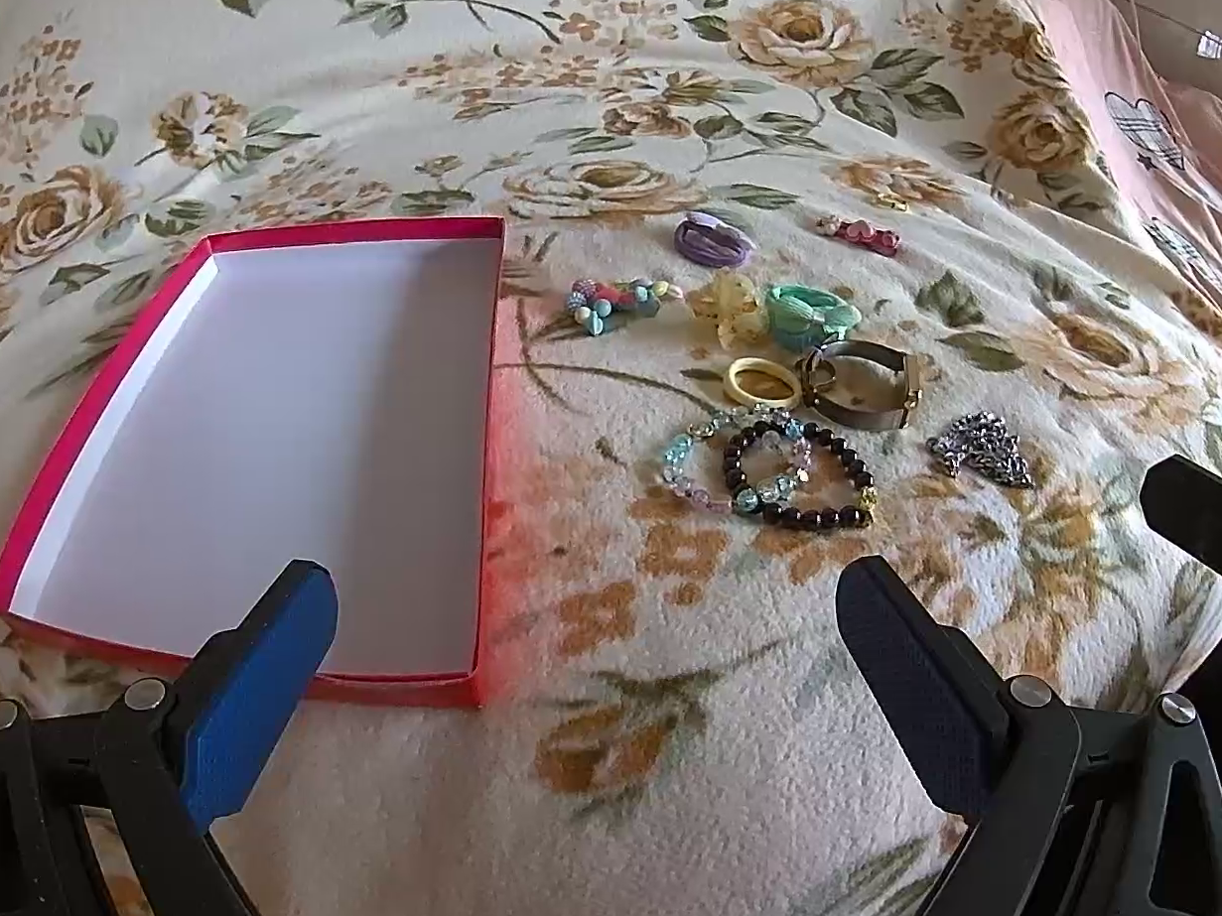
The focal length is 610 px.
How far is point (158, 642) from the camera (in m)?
0.18
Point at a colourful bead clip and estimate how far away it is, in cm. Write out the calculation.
Location: (596, 307)
Edges: (566, 307), (659, 307)
Apparent span = 659 - 566 = 93 px
Actual span: about 5.2 cm
Distance = focal length * actual span / apparent span = 610 * 5.2 / 93 = 34.1 cm
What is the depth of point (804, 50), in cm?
61.8
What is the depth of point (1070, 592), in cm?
18.5
